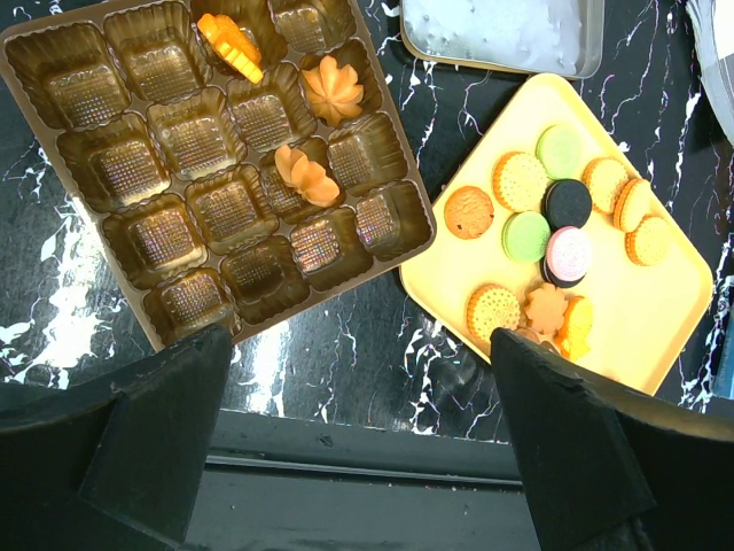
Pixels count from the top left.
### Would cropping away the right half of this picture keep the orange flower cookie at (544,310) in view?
no

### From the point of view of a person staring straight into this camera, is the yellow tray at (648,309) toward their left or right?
left

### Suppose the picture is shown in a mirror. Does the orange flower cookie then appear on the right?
no

